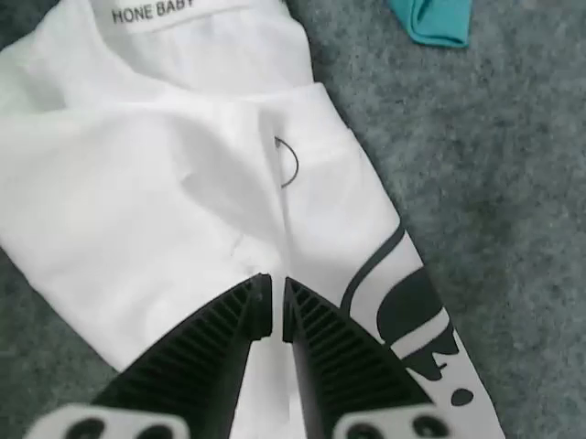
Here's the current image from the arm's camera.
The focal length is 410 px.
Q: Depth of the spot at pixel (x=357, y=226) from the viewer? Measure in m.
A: The depth is 0.151 m.
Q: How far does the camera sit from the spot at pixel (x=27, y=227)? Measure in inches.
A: The depth is 5.2 in.
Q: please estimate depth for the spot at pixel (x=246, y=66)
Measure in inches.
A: 5.5 in, roughly.
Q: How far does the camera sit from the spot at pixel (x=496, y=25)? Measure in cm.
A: 15.0 cm or so.
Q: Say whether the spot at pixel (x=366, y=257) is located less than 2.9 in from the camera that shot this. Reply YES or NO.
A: NO
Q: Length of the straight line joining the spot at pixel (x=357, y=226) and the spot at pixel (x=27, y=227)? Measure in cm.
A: Approximately 11.0 cm.
